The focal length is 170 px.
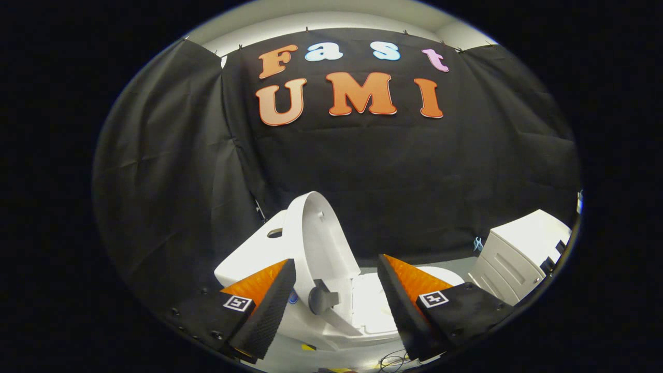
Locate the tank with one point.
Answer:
(248, 248)

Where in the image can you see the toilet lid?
(321, 233)

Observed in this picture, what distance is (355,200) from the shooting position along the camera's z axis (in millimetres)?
990

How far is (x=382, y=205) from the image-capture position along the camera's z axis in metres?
0.98

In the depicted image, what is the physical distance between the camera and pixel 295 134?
906 mm

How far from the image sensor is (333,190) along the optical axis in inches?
39.02

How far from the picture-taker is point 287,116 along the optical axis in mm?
877

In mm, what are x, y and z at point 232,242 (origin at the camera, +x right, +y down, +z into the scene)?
(-643, 350, 867)

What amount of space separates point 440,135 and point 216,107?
1.45 metres

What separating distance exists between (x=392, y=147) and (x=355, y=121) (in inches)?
10.50

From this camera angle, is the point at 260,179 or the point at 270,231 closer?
the point at 270,231

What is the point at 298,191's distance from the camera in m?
1.02

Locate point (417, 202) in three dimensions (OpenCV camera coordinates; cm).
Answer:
(49.3, 6.6, 94.6)

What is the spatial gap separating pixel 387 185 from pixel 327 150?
0.41m

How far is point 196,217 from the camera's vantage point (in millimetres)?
683

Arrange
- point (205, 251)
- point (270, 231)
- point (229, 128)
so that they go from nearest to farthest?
1. point (270, 231)
2. point (205, 251)
3. point (229, 128)

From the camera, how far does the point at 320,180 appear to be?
980 mm

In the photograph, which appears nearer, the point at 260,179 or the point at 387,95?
the point at 387,95

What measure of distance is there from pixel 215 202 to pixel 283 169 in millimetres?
479

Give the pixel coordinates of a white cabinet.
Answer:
[518,254]
